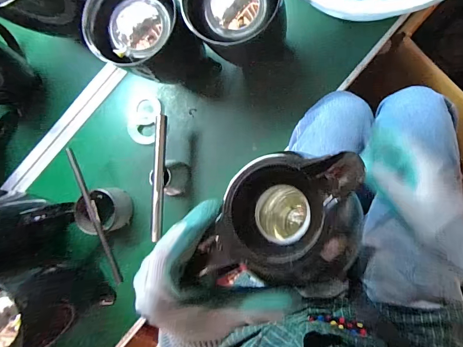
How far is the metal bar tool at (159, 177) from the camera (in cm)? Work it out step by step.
Opposite edges: (161, 113), (155, 242)
Real size parallel to the image plane ~ 21.2 cm
Apparent size = sqrt((161 - 155)**2 + (242 - 113)**2) = 129 px
Focal length ~ 330 px
Distance from the camera = focal length * real size / apparent size = 330 * 21.2 / 129 = 54.2 cm
